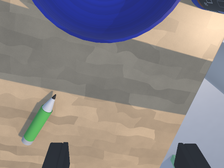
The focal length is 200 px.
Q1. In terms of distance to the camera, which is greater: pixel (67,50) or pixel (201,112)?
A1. pixel (201,112)

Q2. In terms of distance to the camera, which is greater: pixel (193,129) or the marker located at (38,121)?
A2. pixel (193,129)

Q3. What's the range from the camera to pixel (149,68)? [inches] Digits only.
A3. 10.2

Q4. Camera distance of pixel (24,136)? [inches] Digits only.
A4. 10.9

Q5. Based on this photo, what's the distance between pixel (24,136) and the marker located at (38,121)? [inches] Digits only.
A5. 1.5

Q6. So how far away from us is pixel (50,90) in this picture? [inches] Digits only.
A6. 10.3

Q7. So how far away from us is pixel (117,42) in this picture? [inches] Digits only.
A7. 9.5

